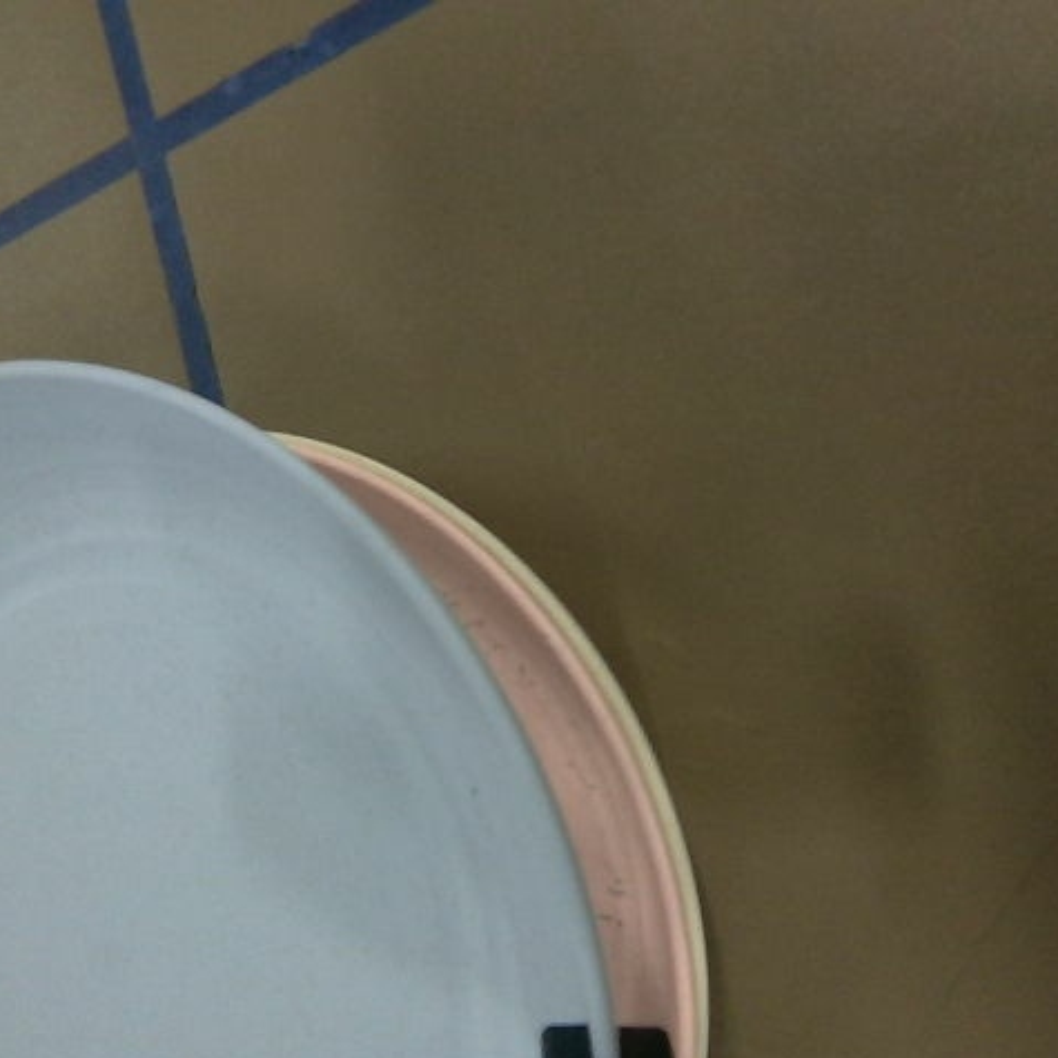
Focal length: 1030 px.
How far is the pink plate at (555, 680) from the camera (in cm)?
20.5
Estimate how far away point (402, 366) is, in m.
0.250
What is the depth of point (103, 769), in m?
0.196
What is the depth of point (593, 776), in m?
0.205
